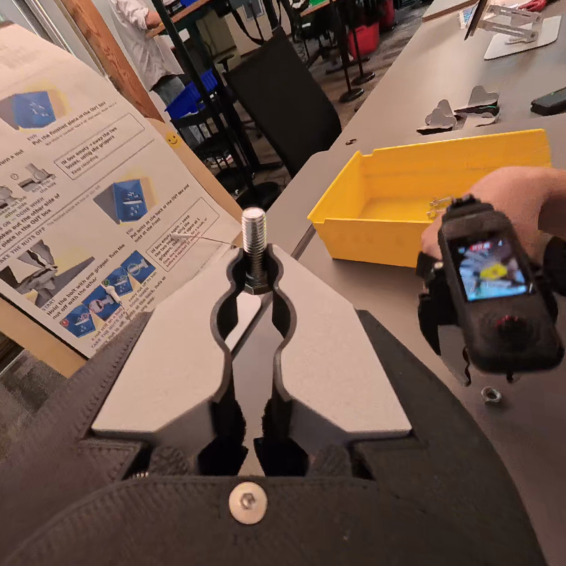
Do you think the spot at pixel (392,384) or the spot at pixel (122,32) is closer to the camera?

spot at pixel (392,384)

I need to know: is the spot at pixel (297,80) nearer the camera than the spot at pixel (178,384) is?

No.

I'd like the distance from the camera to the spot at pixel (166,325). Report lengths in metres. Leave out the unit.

0.089

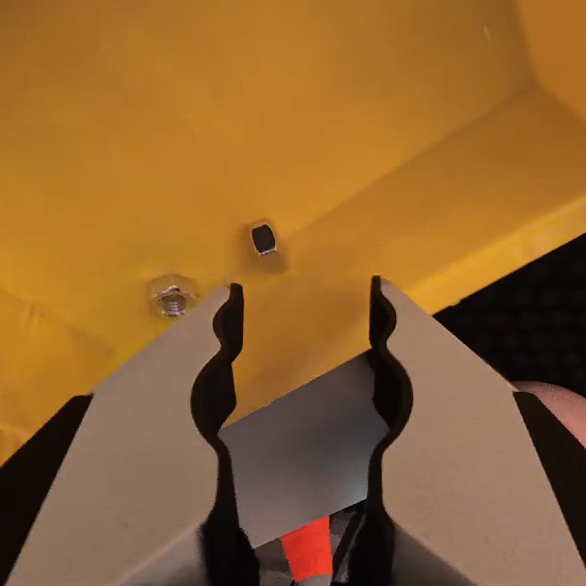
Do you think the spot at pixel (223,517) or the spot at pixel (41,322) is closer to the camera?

spot at pixel (223,517)

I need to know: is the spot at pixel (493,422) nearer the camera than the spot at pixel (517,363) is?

Yes.

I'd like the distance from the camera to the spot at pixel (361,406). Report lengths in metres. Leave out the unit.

0.296

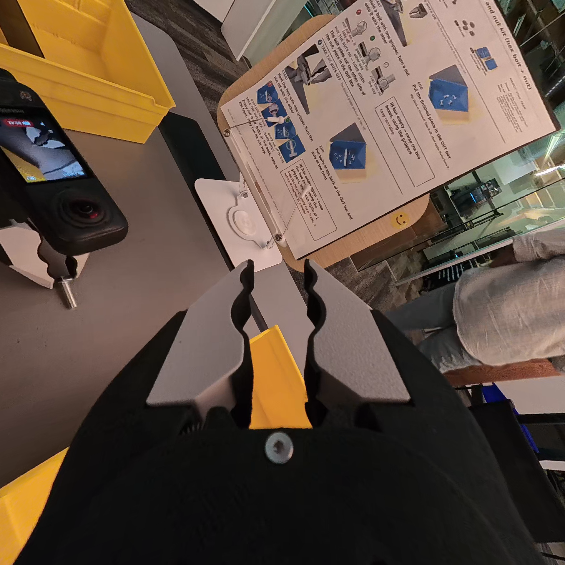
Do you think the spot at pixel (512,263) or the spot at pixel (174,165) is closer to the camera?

spot at pixel (174,165)

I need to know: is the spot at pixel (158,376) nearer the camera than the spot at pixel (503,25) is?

Yes.

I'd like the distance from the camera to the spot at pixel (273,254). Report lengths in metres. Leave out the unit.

0.579

